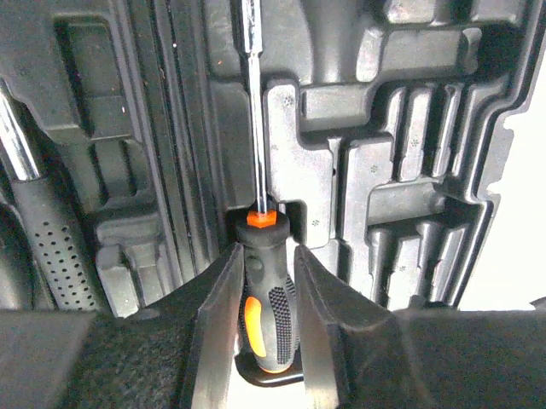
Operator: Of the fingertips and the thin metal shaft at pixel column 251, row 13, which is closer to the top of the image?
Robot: The thin metal shaft at pixel column 251, row 13 is nearer the top of the image than the fingertips.
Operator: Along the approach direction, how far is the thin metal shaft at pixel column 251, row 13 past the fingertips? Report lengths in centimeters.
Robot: Around 4.1 centimeters to go.
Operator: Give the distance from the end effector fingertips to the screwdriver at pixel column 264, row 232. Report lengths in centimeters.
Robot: Distance is 1.0 centimeters.
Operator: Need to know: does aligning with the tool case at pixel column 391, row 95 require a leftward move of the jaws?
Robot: No.
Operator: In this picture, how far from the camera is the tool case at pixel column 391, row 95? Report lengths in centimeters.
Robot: I'd estimate 14.1 centimeters.
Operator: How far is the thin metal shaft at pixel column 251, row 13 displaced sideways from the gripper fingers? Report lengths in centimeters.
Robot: Roughly 0.4 centimeters left.
